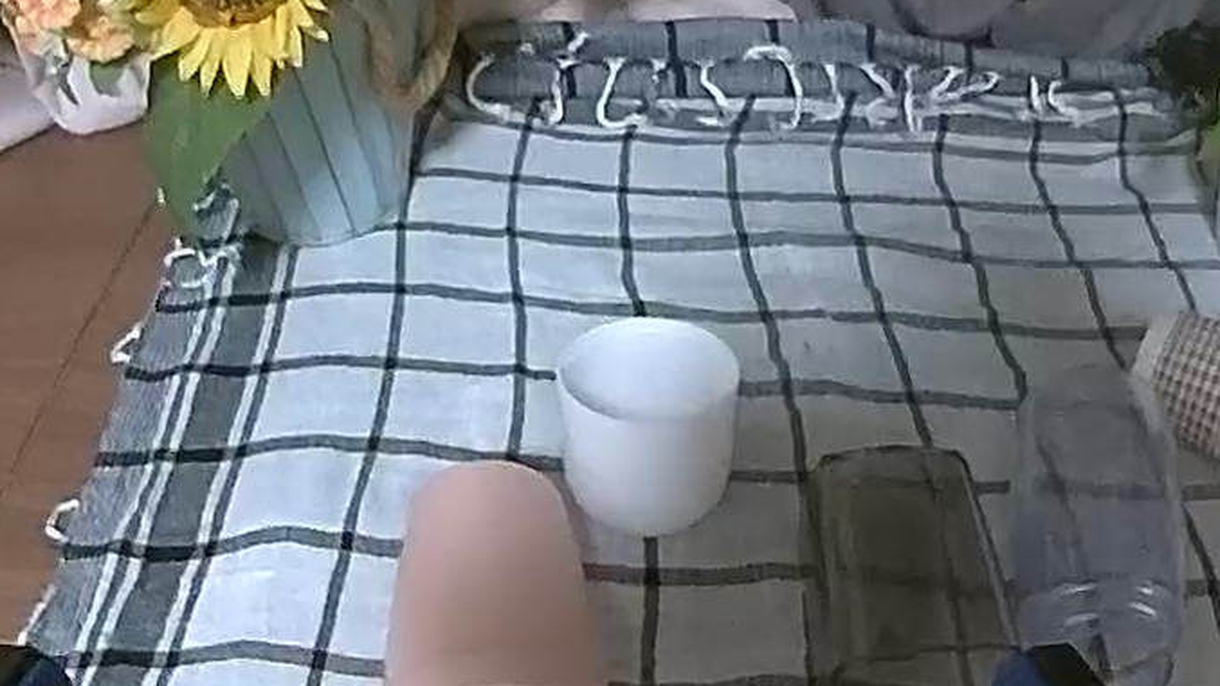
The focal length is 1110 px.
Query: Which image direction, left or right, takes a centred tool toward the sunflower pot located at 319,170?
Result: left
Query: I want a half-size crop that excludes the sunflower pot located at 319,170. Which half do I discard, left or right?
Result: left
